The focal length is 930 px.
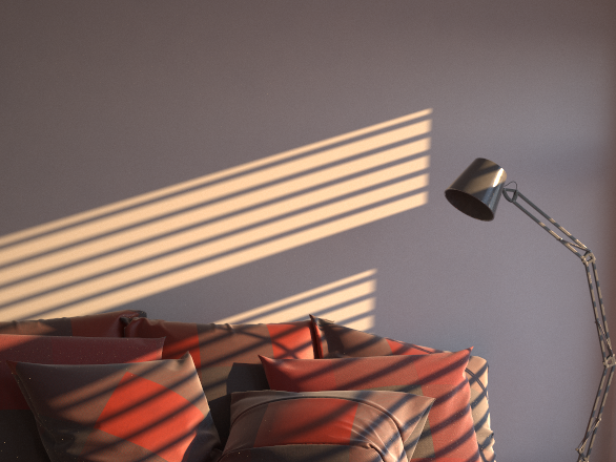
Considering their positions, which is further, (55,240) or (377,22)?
(377,22)

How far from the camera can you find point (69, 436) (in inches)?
103

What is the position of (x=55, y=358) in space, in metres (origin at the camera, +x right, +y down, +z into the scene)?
(-0.77, 0.39, 2.91)

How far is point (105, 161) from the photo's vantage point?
3.51 metres

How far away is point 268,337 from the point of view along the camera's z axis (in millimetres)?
3292

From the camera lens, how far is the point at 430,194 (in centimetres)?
373

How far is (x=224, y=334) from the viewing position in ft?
10.7

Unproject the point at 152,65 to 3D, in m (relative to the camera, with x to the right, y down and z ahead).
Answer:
(-0.56, -0.59, 3.55)

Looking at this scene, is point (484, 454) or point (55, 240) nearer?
point (484, 454)

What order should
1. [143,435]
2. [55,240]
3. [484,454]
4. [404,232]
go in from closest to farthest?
[143,435] < [484,454] < [55,240] < [404,232]

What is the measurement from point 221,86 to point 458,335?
1.33 m

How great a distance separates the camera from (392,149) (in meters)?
3.70

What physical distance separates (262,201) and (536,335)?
125 cm

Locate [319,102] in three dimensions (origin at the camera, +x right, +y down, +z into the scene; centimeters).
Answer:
(5, -49, 366)

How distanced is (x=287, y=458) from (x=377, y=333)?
120 cm

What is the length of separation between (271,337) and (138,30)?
122 cm

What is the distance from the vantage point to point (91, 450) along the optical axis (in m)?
2.59

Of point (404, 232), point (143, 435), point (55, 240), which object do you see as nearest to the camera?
point (143, 435)

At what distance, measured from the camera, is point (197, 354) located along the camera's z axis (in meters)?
3.17

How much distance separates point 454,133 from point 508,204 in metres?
0.36

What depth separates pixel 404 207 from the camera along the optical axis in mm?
3702

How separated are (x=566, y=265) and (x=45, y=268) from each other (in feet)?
6.71

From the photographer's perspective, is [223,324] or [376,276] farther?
[376,276]
